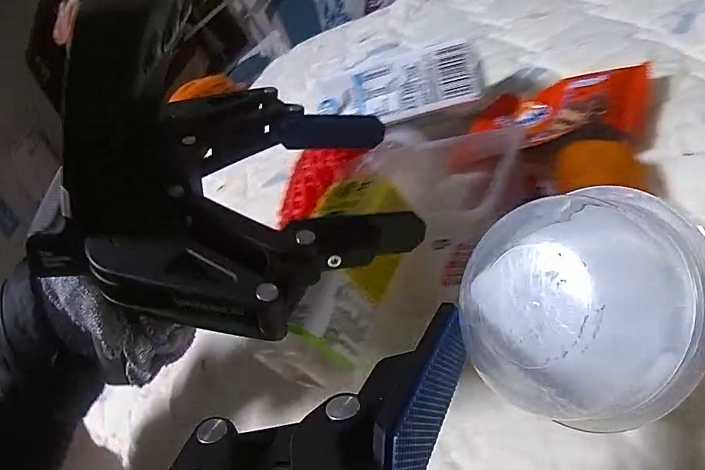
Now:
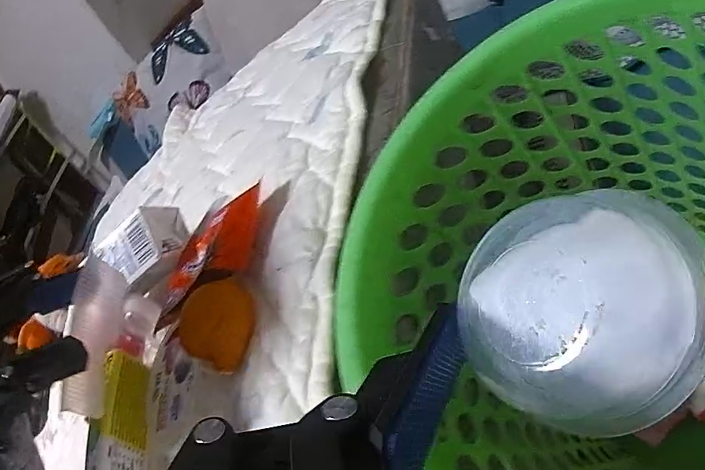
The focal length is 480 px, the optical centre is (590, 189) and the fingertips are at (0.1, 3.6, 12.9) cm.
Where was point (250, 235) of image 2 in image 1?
[637, 110]
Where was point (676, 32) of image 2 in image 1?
out of view
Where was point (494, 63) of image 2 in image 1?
out of view
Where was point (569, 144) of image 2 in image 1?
out of view
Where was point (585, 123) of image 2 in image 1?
out of view
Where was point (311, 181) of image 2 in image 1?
[704, 85]
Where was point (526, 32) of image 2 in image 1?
out of view
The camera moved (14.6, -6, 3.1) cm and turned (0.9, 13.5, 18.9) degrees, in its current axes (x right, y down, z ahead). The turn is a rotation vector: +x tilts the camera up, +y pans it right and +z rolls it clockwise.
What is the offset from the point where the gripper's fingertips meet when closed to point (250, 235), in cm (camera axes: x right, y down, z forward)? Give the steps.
Same point in image 1: (637, 110)
Lens distortion: too large to triangulate
Depth ≈ 21.9 cm
Right of the camera ≈ -19.2 cm
Down from the camera ≈ 2.6 cm
Offset = (right, down, depth) − fingertips = (-19.2, 2.6, 21.9) − (0.1, 3.6, 12.9) = (-19.3, -1.0, 9.0) cm
Between the fingers? no
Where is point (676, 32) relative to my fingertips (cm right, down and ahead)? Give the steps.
Same point in image 1: out of view, so can't triangulate
Depth ≈ 24.3 cm
Right of the camera ≈ 4.6 cm
Down from the camera ≈ -8.4 cm
Offset = (right, down, depth) − fingertips = (4.6, -8.4, 24.3) − (0.1, 3.6, 12.9) = (4.5, -12.0, 11.4) cm
Between the fingers? no
